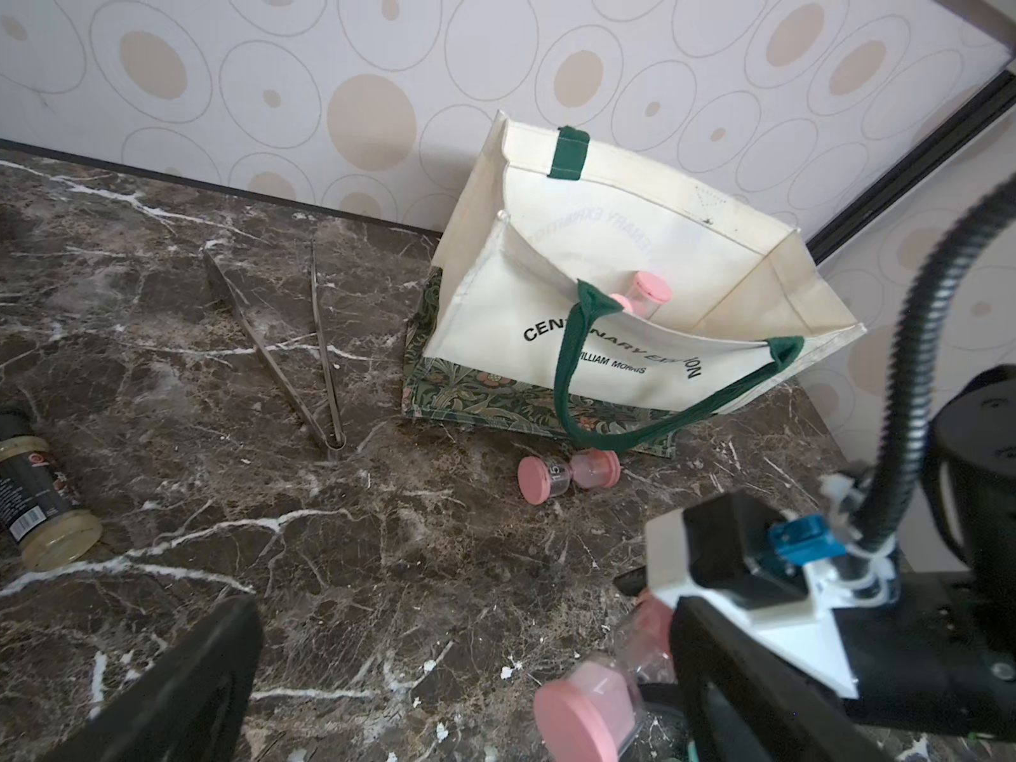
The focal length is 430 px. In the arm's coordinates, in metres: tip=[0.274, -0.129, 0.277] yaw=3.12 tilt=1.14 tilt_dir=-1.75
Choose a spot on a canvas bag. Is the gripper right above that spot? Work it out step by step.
Canvas bag: pixel (526, 353)
Going straight down, the gripper lands at: (338, 692)
Offset right in the image ~ 0.111 m
Offset up in the image ~ 0.224 m
Image right, in the arm's axes = (cos(yaw), sin(yaw)) = (cos(3.12), sin(3.12)) = (-1.000, 0.022)
Image up, in the arm's axes = (-sin(yaw), cos(yaw)) = (-0.022, -1.000)
Move = offset right * image right + offset up * image up = 0.111 * (-1.000, 0.022) + 0.224 * (-0.022, -1.000) = (-0.116, -0.222) m
New position = tip + move = (0.274, -0.129) + (-0.116, -0.222) = (0.158, -0.351) m
Length of the move = sqrt((-0.116)**2 + (-0.222)**2) = 0.250 m
Lined up (within 0.02 m)? 0.250 >= 0.02, so no
